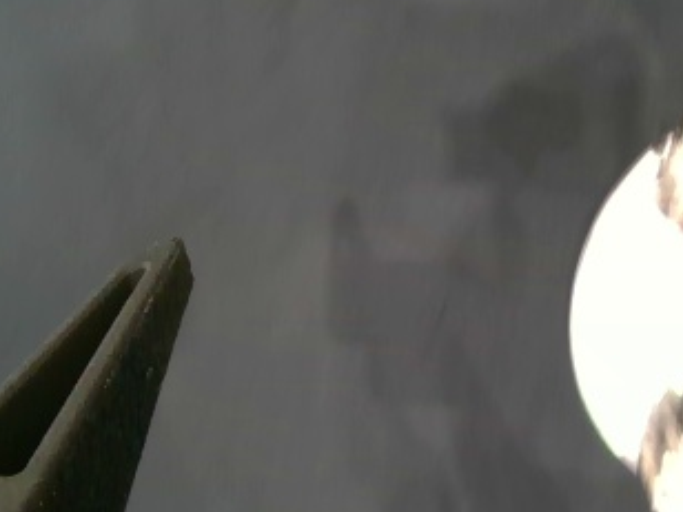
Guess how far point (x=100, y=138) is from the lens.
(A) 12 centimetres
(B) 25 centimetres
Answer:
(B)
camera to point (x=646, y=131) distance pls
(A) 21 centimetres
(B) 43 centimetres
Answer:
(A)
How far does point (x=497, y=342) sit from point (x=107, y=351)?
(A) 28 centimetres
(B) 16 centimetres
(C) 49 centimetres
(D) 9 centimetres
Answer:
(B)
Depth estimate for point (x=497, y=342), please.
(A) 8 centimetres
(B) 24 centimetres
(C) 40 centimetres
(D) 14 centimetres
Answer:
(B)
Given point (x=171, y=251) and point (x=107, y=351), return the one closer to the camera.
(A) point (x=171, y=251)
(B) point (x=107, y=351)
Answer:
(B)
Say the depth of point (x=677, y=267).
(A) 35 centimetres
(B) 13 centimetres
(C) 22 centimetres
Answer:
(C)
What's the camera depth reading for point (x=606, y=280)?
(A) 10 centimetres
(B) 5 centimetres
(C) 22 centimetres
Answer:
(C)
Measure point (x=100, y=138) to point (x=606, y=280), straight line.
(A) 17 centimetres
(B) 50 centimetres
(C) 85 centimetres
(D) 29 centimetres
Answer:
(A)
